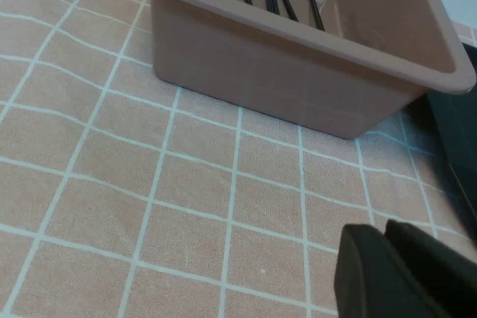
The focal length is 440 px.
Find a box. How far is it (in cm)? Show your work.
Location: (283, 86)
Edges: (152, 51), (464, 51)
Size in the image = 464 - 152 = 312 px
Real size ≈ 20.1 cm
Distance from the camera = focal length · real size / size in the image = 440 · 20.1 / 312 = 28.3 cm
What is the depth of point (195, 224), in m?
0.249
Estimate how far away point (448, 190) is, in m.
0.340
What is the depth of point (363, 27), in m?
0.408
